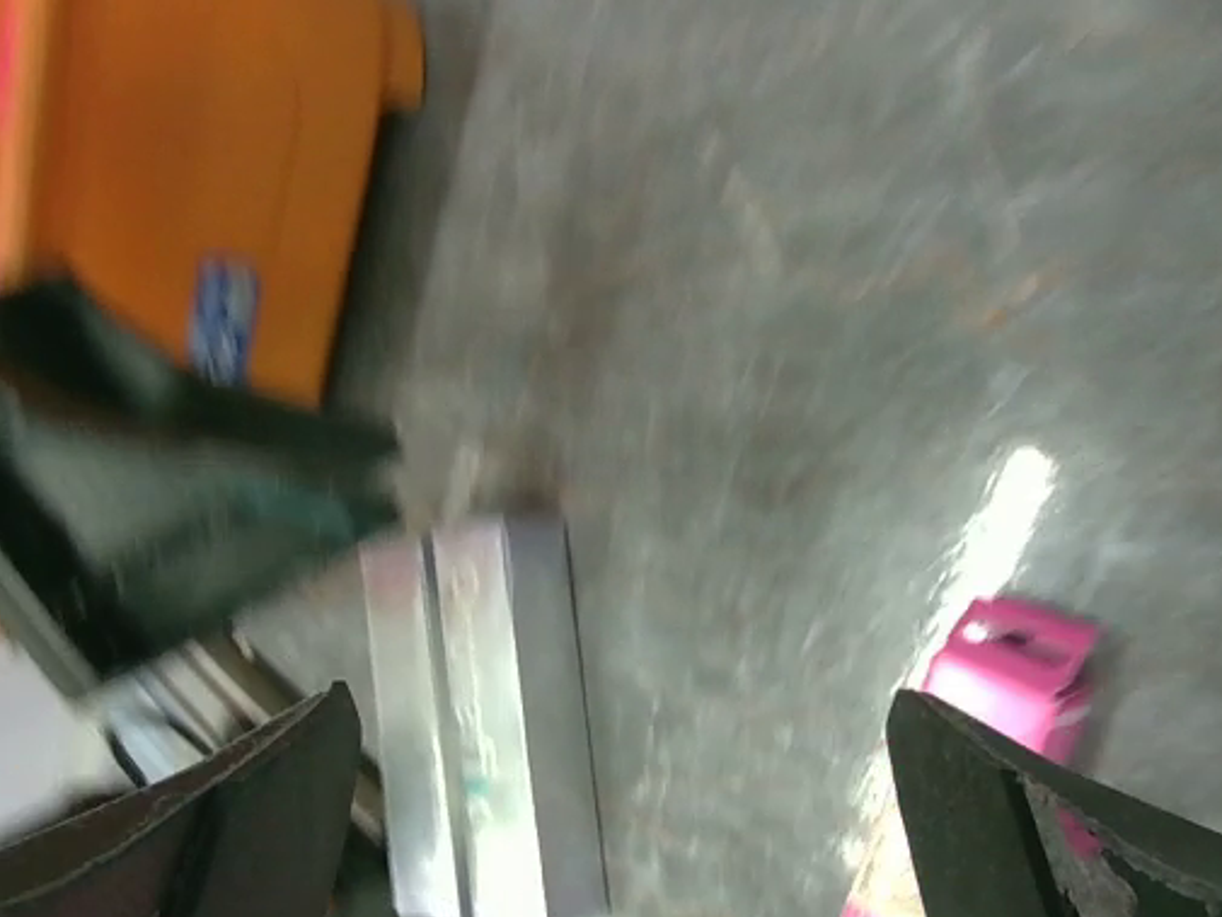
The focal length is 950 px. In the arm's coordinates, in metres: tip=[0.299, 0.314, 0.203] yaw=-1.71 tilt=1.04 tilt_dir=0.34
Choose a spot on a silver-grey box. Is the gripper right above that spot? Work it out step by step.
Silver-grey box: at (470, 603)
Where the gripper would land: (968, 654)
Gap right in the image ≈ -0.205 m
Gap up in the image ≈ 0.015 m
Image right, in the arm's axes = (cos(yaw), sin(yaw)) = (cos(-1.71), sin(-1.71)) = (-0.139, -0.990)
Image up, in the arm's axes = (-sin(yaw), cos(yaw)) = (0.990, -0.139)
Move = gap right · image right + gap up · image up = -0.205 · (-0.139, -0.990) + 0.015 · (0.990, -0.139) = (0.043, 0.201) m
Target = tip + move = (0.299, 0.314) + (0.043, 0.201) = (0.342, 0.515) m
Distance to move = √(0.043² + 0.201²) = 0.206 m
Lined up (within 0.02 m)? 0.206 ≥ 0.02, so no
